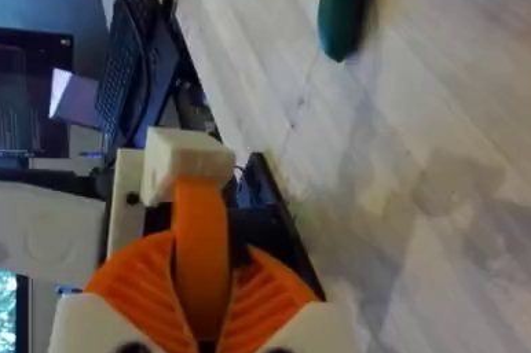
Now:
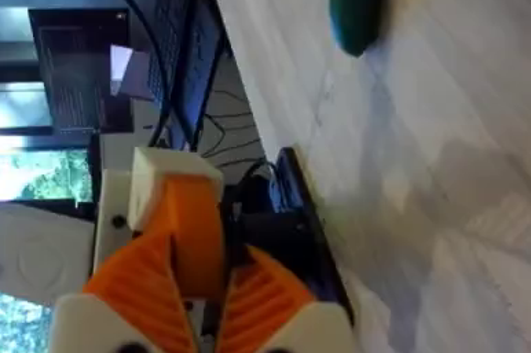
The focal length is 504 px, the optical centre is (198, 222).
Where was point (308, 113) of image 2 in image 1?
[281, 118]
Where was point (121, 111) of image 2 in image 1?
[57, 136]
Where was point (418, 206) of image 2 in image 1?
[397, 186]
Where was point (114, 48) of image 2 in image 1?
[57, 72]
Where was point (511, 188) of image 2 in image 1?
[486, 158]
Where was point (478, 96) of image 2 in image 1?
[455, 86]
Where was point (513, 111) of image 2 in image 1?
[488, 95]
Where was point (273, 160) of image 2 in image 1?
[242, 164]
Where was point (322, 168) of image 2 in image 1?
[295, 167]
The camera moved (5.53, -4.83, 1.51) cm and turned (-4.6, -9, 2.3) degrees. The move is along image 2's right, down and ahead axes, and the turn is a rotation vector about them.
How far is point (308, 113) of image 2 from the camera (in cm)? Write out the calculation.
Same point in image 1: (281, 118)
Lens distortion: small
With the camera's turn undone = (281, 118) rotated by (4.6, 9, -2.3) degrees = (362, 65)
Shift in x = 362 − 308 = 54 px
Pixels from centre = 362 − 198 = 164 px
Depth = (focal length × move right − pixels from centre × move ahead) ÷ shift = (504 × 5.53 − 164 × 1.51) ÷ 54 = (2787.12 − 247.64) ÷ 54 = 2539.48 ÷ 54 = 47.0 cm
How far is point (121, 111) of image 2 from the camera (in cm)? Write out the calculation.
Same point in image 1: (57, 136)
Lens distortion: small
With the camera's turn undone = (57, 136) rotated by (4.6, 9, -2.3) degrees = (134, 101)
Shift in x = 134 − 121 = 13 px
Pixels from centre = 134 − 198 = -64 px
Depth = (focal length × move right − pixels from centre × move ahead) ÷ shift = (504 × 5.53 − (-64) × 1.51) ÷ 13 = (2787.12 − (-96.64)) ÷ 13 = 2883.76 ÷ 13 = 221.8 cm
